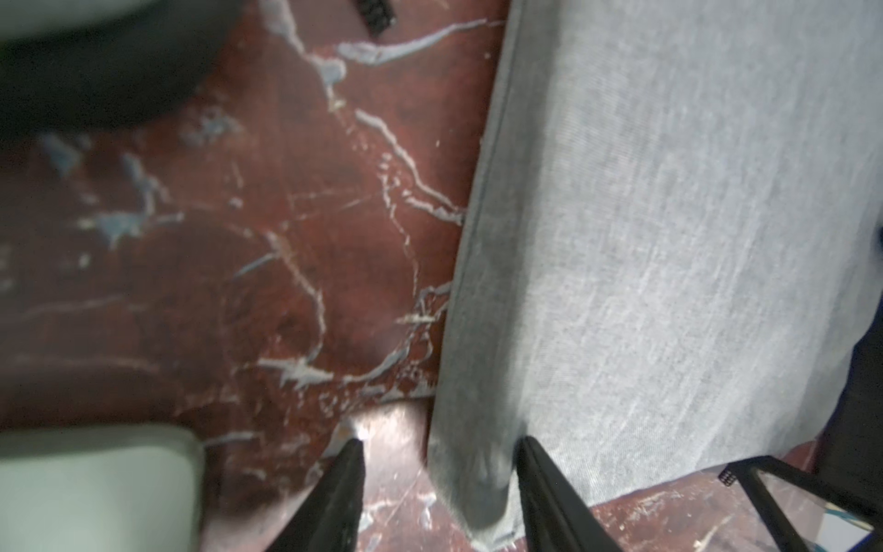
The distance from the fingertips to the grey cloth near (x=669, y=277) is 8.5 cm.
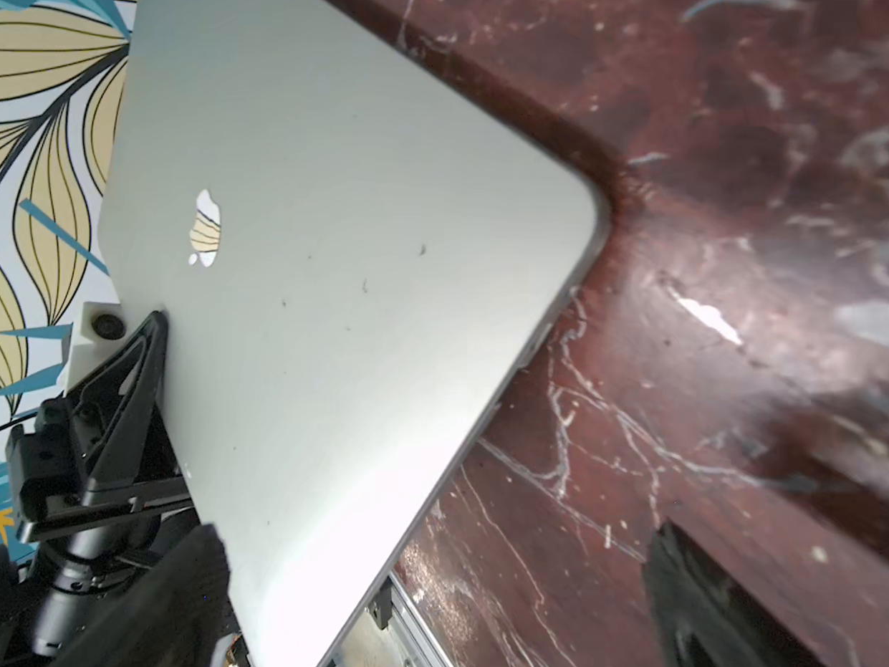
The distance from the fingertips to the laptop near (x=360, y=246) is 8.1 cm.
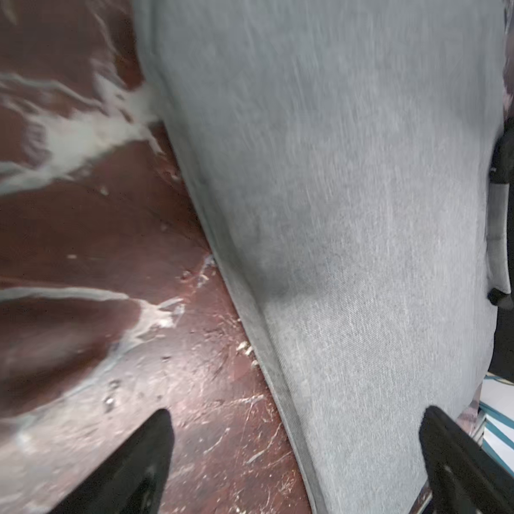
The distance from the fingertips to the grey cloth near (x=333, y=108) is 10.8 cm.
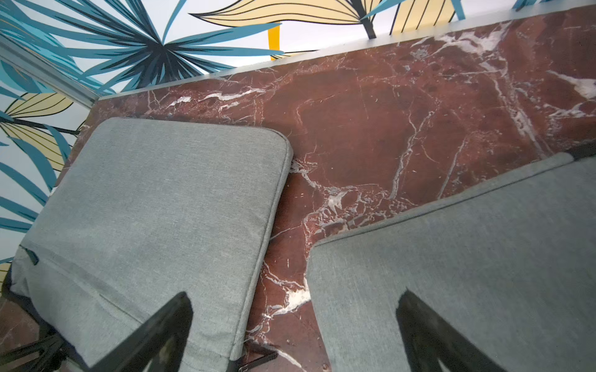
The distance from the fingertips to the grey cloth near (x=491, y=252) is 15.4 cm.
